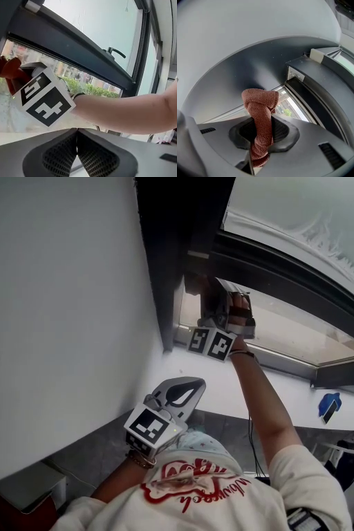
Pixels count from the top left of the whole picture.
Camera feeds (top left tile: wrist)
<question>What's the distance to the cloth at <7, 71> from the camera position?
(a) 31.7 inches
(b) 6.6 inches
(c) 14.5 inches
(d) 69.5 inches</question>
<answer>b</answer>
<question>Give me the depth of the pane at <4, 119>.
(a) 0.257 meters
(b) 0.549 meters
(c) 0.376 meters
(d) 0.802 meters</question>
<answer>a</answer>
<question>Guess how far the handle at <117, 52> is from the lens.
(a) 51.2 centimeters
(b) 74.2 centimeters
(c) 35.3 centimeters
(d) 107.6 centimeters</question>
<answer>a</answer>
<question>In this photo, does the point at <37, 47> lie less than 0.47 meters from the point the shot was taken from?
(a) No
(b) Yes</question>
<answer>b</answer>
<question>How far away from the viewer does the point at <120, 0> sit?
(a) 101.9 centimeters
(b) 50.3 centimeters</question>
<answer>b</answer>
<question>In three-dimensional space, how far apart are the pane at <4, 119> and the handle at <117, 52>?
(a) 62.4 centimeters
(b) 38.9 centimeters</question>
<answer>a</answer>
